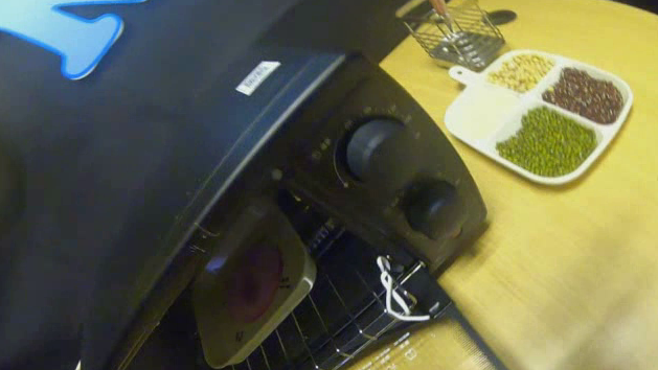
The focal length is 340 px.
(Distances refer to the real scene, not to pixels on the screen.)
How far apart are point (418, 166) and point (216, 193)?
0.106 meters

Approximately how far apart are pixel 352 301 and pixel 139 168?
0.362 meters

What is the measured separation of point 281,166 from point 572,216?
20.8 centimetres

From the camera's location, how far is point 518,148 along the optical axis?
0.248 m

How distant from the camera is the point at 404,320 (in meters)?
0.189

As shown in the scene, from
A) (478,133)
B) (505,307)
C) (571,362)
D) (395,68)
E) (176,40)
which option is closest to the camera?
(571,362)

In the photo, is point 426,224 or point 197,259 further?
point 426,224

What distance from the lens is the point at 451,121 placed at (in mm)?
310

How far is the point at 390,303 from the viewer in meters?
0.192

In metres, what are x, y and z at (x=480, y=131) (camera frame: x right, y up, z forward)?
(0.137, 0.062, 0.281)

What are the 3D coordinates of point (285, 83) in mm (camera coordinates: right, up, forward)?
(-20, 58, 157)

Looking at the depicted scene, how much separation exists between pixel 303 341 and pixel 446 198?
15.3 cm

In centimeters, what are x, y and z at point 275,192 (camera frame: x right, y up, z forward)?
(-2.4, -0.4, 15.1)

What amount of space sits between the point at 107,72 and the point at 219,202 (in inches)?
14.30

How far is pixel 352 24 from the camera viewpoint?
44.3 cm

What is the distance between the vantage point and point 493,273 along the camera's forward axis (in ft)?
0.716

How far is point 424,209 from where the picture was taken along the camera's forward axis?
0.185 meters

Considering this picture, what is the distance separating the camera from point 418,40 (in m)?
0.362

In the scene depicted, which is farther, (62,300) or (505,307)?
(62,300)

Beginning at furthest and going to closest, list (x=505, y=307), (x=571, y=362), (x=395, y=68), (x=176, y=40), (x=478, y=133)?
(x=395, y=68), (x=176, y=40), (x=478, y=133), (x=505, y=307), (x=571, y=362)

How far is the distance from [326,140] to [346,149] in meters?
0.011

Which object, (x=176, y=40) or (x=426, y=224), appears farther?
(x=176, y=40)

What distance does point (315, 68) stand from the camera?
14.5 centimetres
